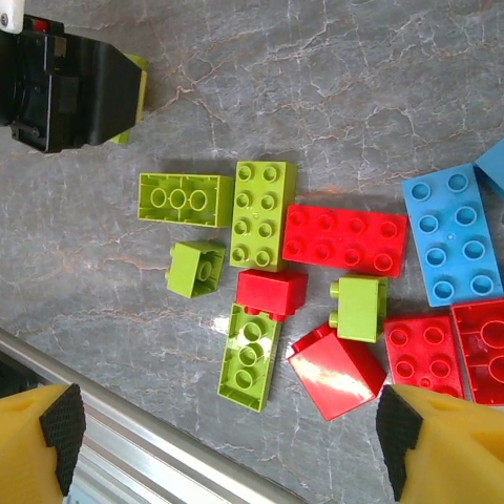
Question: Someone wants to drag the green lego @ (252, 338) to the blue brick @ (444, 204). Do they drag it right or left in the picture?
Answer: right

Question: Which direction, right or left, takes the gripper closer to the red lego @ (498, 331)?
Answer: right

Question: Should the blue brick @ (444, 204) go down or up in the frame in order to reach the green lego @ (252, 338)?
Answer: down

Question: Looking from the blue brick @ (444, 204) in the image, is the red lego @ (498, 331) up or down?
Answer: down

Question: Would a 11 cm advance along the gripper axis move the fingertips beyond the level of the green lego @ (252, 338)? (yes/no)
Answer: no

